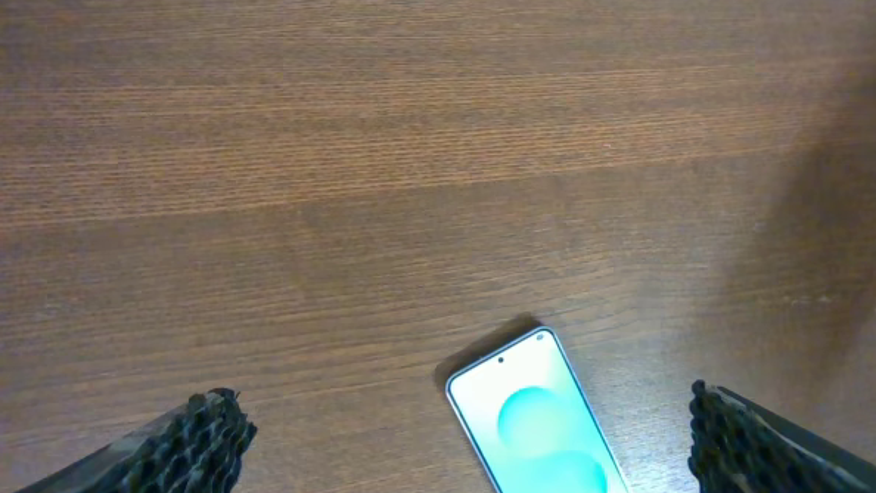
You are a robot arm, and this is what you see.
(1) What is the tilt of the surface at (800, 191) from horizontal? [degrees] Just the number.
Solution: 0
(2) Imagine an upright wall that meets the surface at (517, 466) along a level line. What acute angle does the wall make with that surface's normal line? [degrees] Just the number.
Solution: 4
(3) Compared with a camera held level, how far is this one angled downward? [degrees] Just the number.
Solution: 82
